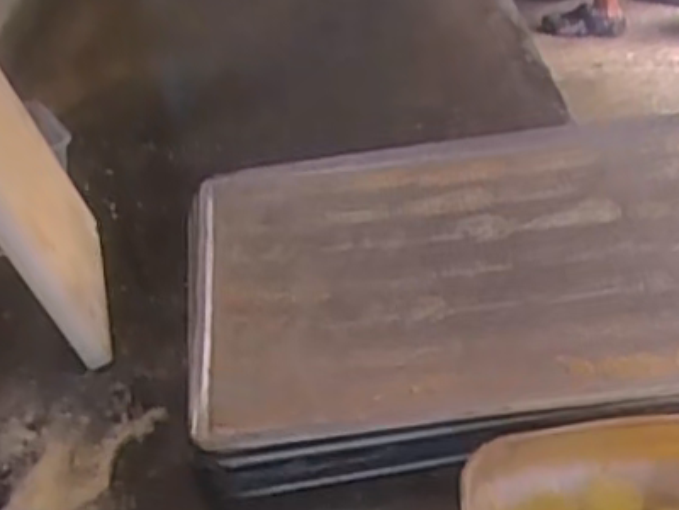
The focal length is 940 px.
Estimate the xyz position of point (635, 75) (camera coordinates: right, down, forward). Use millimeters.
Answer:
(809, -491, 2611)

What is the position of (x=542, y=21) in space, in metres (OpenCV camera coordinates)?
(0.596, -0.687, 2.785)

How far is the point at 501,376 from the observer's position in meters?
0.64

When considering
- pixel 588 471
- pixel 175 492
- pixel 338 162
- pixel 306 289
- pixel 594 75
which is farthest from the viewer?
pixel 594 75

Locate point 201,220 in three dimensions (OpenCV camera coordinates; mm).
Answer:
(-123, -31, 831)

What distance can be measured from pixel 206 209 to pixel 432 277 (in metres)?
0.22

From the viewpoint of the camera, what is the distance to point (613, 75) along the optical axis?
2.67 metres

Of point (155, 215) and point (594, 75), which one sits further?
point (594, 75)

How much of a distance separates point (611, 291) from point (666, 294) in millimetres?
37

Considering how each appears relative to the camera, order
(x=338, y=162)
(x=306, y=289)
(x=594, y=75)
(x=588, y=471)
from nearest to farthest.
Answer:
(x=588, y=471), (x=306, y=289), (x=338, y=162), (x=594, y=75)

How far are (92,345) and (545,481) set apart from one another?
35.3 cm

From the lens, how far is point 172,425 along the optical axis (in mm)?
668

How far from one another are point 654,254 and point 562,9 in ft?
7.35

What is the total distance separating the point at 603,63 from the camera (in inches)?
105.02

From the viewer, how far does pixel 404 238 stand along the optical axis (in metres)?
0.78

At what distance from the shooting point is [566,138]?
34.51 inches

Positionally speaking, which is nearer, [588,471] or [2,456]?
[588,471]

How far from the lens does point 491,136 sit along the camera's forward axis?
90.1cm

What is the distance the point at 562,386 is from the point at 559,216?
20.4 centimetres

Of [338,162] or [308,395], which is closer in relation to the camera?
[308,395]

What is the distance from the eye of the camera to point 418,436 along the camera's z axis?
2.011ft

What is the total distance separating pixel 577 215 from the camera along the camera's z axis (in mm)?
786

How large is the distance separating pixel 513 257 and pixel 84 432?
34.8 cm
